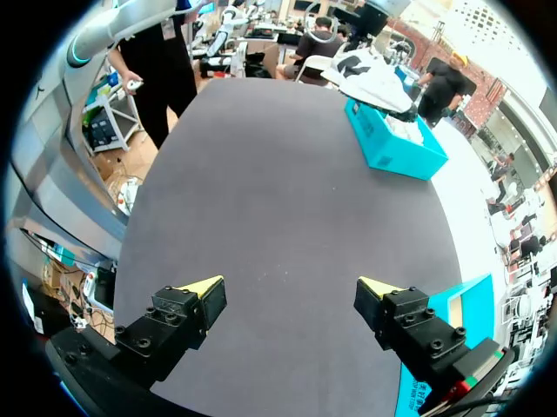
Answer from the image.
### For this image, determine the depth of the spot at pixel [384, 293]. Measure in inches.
3.2 inches.

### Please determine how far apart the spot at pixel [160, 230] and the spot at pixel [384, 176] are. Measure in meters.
0.624 meters.

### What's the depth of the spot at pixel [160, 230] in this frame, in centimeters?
32.2 centimeters.

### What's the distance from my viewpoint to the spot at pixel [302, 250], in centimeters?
36.1 centimeters.

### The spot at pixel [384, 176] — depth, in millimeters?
514 millimeters.

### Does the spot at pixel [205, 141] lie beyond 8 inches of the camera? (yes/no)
Yes.

